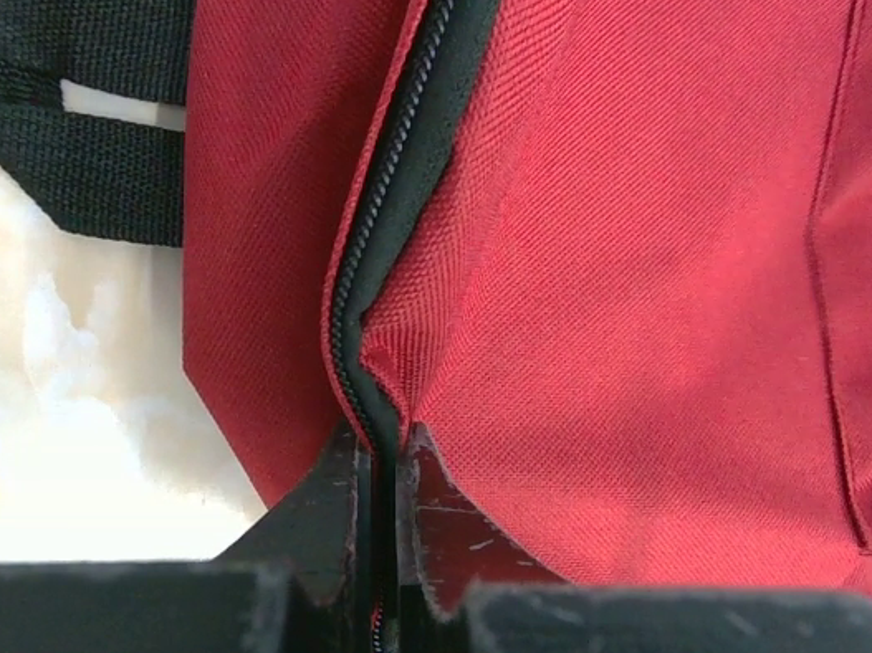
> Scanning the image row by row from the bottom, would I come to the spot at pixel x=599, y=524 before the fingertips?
Yes.
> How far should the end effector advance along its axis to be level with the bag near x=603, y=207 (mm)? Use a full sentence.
Counting only the direction the gripper points, the bag near x=603, y=207 is ahead of the jaw tips by 71 mm.
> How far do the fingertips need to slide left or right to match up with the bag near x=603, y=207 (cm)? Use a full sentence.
Taken left-right from the claw, the bag near x=603, y=207 is located 5.9 cm to the right.
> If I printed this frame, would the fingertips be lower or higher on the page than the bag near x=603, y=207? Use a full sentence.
In the frame, the fingertips appear lower than the bag near x=603, y=207.
